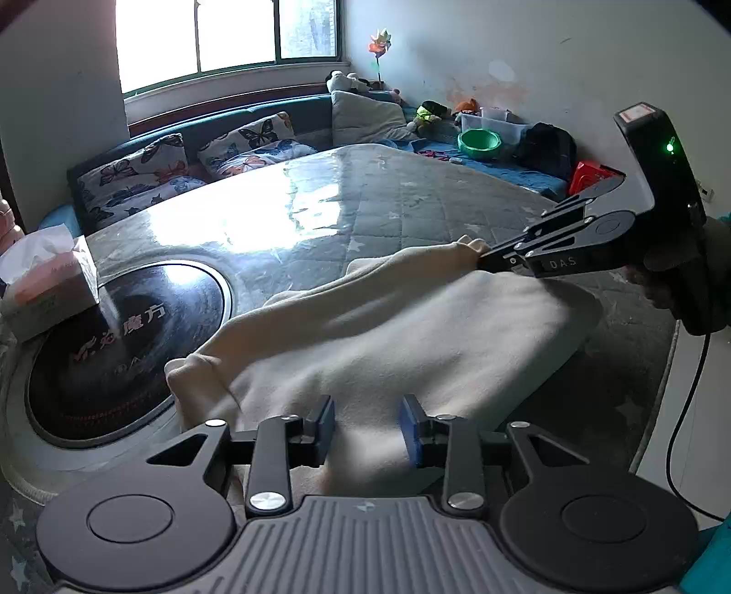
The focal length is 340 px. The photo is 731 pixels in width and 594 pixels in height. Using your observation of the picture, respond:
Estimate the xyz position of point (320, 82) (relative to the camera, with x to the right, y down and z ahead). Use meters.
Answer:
(-0.398, -2.089, 2.402)

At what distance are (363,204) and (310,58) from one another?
298.2 cm

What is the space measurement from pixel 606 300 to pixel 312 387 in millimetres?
283

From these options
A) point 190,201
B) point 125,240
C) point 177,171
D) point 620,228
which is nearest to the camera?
point 620,228

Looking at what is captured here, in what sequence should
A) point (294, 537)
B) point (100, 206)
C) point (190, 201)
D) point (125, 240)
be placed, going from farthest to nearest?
point (100, 206)
point (190, 201)
point (125, 240)
point (294, 537)

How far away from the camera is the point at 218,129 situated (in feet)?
5.107

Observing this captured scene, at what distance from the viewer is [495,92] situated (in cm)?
178.5

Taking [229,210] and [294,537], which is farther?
[229,210]

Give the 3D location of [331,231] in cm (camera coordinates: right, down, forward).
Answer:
(-3.9, -9.9, 36.4)

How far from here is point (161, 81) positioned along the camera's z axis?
5.546 ft

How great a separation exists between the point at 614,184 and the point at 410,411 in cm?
22.6

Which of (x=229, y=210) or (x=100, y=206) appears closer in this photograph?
(x=229, y=210)

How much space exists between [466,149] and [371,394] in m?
1.897

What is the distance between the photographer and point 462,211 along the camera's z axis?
1.337 ft

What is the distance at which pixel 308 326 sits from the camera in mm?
206

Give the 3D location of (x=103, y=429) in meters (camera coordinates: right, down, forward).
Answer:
(-0.184, 0.075, 0.176)

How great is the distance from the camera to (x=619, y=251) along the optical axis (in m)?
0.145

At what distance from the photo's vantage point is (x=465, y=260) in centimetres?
25.8

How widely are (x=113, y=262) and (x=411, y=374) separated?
15.86 inches

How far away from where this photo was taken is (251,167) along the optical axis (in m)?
1.481

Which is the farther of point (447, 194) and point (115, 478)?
point (447, 194)

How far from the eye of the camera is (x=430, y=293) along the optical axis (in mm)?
233

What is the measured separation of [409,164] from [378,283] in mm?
435
